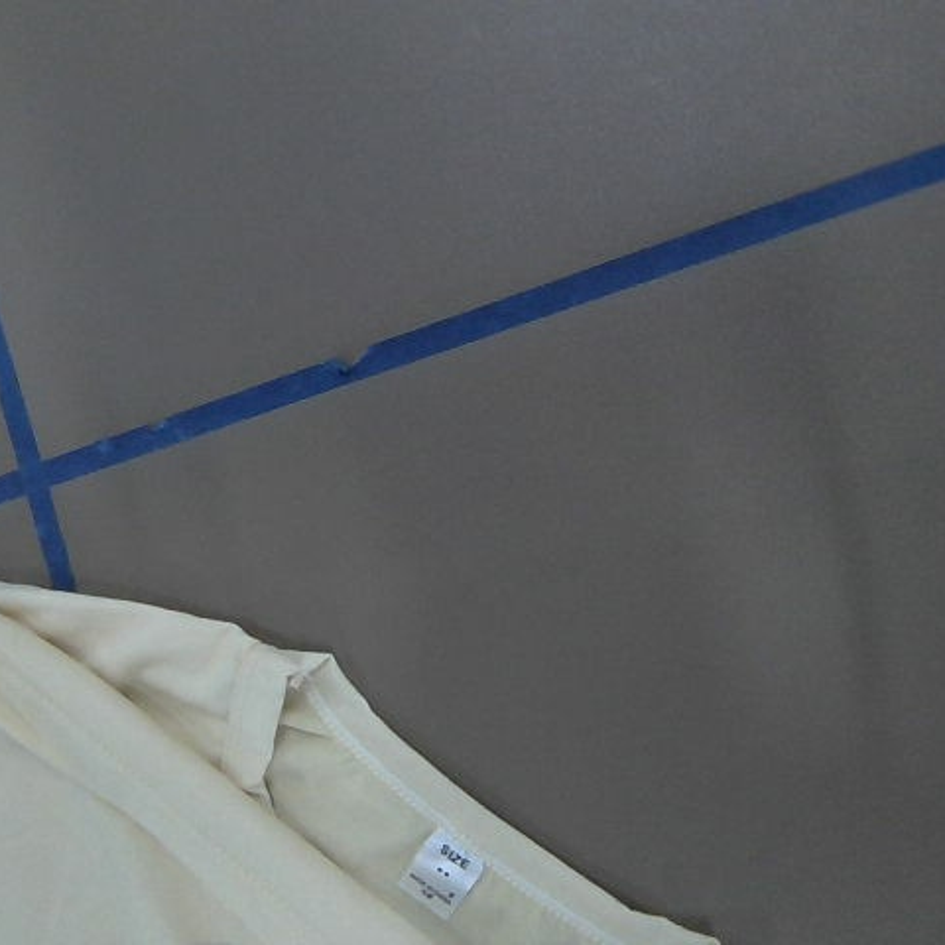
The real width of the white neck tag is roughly 2.1cm.
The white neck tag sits 29.8cm from the camera.
